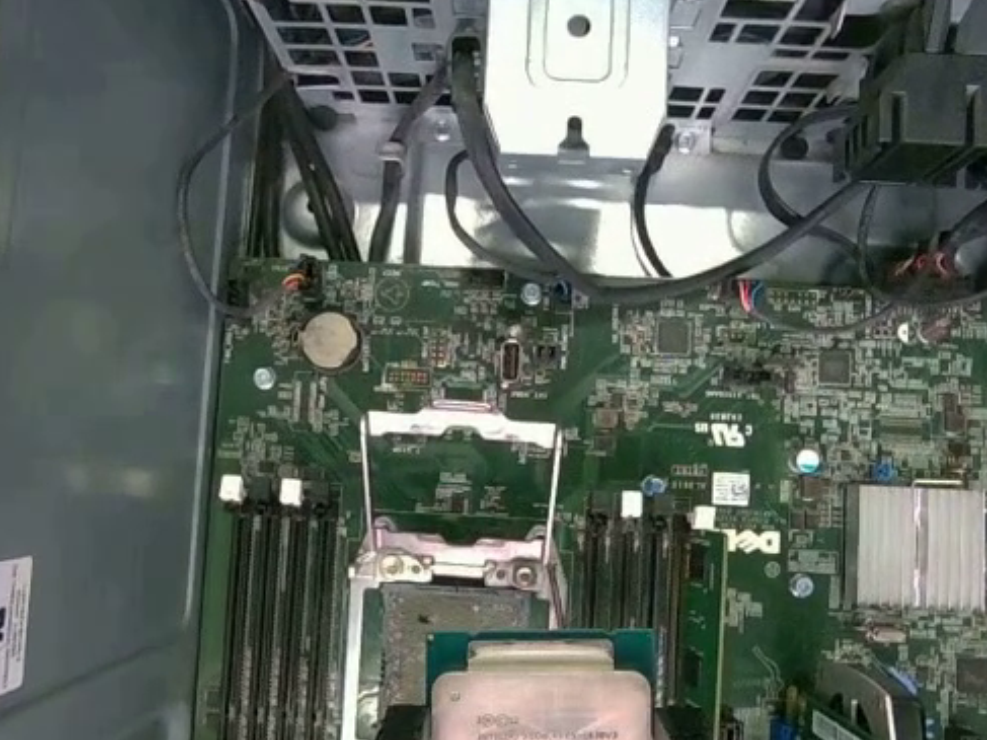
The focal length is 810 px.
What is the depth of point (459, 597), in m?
0.280
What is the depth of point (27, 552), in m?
0.183
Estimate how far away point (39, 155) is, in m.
0.167
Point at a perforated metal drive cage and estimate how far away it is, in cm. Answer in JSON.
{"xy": [732, 31], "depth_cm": 24.1}
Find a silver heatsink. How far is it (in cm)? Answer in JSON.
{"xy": [917, 538], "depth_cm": 27.2}
